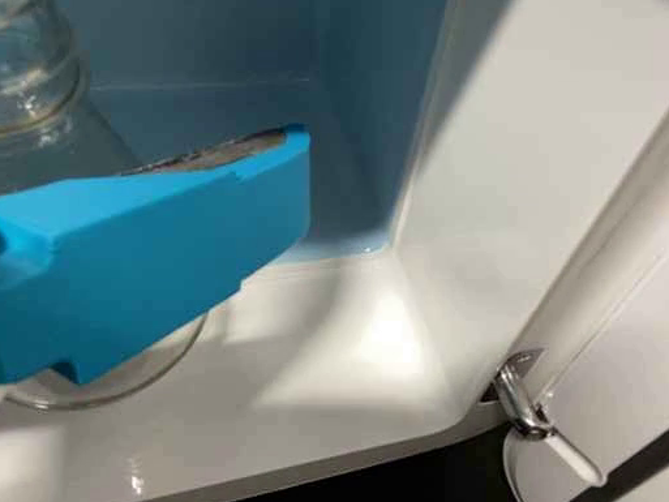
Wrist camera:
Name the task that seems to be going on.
Placing or removing a glass vessel
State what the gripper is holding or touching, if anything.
The blue gripper appears to be around a clear glass vessel with a ridged neck.
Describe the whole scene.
A bright blue gripper part reaches in from the left, next to a clear glass vessel standing on a glossy white surface. Behind it is a white cabinet-like interior with a blue-looking recess, and a shiny metal hinge is at the lower right by what looks like an open door.
Which has more distance from the camera: the point at 364,318 or the point at 656,383?
point at 364,318
Tell me the distance from the viewpoint to the small metal hinge at 524,400. (in centimetres)
18.4
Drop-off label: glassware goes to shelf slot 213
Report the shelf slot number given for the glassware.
Slot 213
Any idea how far the small metal hinge at 524,400 is from the point at 647,364, in centimetres?
5.1
